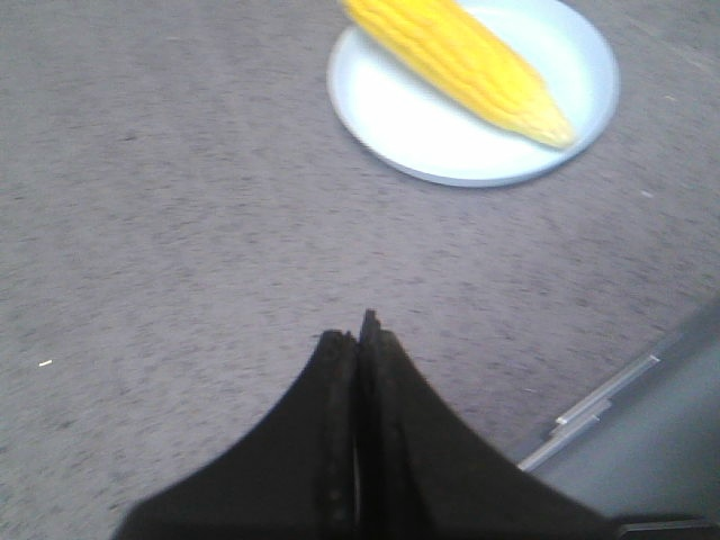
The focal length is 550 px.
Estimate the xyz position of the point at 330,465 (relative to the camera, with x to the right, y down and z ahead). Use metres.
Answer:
(-0.004, 0.028, 0.070)

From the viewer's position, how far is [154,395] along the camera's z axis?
11.38 inches

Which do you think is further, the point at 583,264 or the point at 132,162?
the point at 132,162

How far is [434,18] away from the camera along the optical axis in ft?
1.131

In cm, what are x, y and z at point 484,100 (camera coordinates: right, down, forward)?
(7.6, -8.9, 34.1)

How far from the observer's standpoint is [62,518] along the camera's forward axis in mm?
261

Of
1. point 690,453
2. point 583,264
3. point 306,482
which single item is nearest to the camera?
point 306,482

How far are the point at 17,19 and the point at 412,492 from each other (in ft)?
1.811

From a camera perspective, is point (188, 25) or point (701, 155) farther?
point (188, 25)

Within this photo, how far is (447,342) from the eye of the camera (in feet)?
0.955

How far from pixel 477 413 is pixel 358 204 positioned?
0.142m

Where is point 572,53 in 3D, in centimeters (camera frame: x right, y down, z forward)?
(14.6, -13.3, 38.5)

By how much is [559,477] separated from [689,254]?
146 millimetres

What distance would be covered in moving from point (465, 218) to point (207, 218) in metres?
0.159

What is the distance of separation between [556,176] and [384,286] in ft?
0.423

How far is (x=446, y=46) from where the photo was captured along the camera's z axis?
13.47 inches

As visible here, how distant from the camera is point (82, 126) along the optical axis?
15.66 inches

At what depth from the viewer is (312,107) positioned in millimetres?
389

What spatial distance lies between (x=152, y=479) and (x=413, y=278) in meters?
0.166

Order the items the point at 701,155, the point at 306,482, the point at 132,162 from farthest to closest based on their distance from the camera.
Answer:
the point at 132,162 > the point at 701,155 > the point at 306,482

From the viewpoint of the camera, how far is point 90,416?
28.6 centimetres

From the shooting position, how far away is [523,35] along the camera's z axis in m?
0.403

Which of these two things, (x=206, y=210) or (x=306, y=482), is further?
(x=206, y=210)
